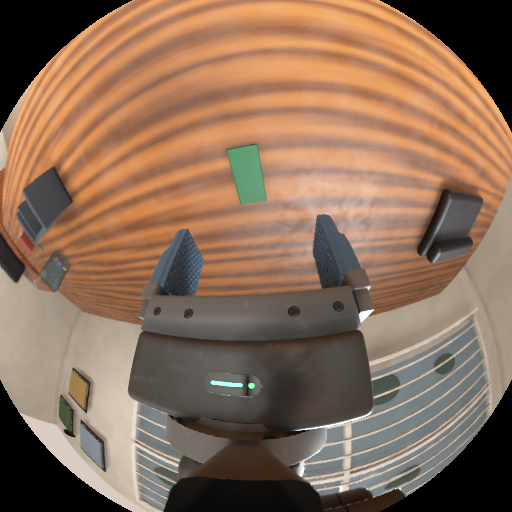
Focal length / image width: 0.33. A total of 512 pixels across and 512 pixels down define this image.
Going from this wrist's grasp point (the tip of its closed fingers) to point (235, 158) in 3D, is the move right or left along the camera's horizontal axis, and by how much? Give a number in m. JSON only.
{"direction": "left", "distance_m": 0.023}

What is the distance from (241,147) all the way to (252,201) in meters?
0.077

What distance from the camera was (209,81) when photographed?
0.112m

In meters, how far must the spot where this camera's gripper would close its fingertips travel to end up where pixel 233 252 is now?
0.184

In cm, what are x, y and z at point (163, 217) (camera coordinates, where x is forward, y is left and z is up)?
(25.1, 15.4, 6.4)

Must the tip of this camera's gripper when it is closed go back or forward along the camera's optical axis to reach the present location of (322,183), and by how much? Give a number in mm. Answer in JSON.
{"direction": "forward", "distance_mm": 77}

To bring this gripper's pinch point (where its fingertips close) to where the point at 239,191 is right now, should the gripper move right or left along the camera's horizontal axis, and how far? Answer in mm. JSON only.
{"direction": "left", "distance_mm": 20}

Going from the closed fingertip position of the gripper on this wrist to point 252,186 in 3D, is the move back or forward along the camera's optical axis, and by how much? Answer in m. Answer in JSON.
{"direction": "forward", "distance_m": 0.082}

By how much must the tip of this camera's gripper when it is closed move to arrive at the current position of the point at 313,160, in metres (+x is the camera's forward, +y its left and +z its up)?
(0.054, -0.075, 0.108)

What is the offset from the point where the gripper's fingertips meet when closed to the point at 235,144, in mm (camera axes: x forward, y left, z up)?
(43, 22, 121)

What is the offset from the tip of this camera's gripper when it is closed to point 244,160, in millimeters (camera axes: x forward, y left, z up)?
(55, 12, 104)

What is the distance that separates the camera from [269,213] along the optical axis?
0.248m

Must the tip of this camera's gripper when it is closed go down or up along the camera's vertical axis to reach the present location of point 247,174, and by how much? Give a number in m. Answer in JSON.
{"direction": "up", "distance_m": 0.091}

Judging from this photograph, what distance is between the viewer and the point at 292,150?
17.7 cm

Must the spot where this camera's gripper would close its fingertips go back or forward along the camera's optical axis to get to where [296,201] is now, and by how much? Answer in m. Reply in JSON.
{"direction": "forward", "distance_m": 0.101}

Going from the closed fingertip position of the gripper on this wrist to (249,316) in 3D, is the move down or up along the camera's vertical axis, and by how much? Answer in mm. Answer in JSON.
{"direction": "down", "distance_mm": 35}

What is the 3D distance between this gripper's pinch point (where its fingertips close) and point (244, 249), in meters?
0.175

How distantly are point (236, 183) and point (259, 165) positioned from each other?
0.039 meters

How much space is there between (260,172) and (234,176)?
0.034 m

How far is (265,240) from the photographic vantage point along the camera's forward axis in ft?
0.945
